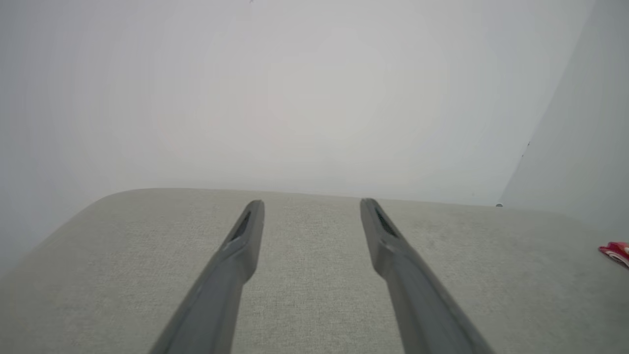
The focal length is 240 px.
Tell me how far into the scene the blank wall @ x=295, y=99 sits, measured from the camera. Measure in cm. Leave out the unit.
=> 56
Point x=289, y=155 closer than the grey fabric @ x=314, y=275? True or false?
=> false
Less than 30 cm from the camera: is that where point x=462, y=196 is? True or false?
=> false
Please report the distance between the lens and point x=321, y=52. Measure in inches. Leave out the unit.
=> 21
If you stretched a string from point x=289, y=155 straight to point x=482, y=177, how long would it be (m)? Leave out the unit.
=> 0.58
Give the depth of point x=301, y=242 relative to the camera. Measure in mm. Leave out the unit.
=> 335
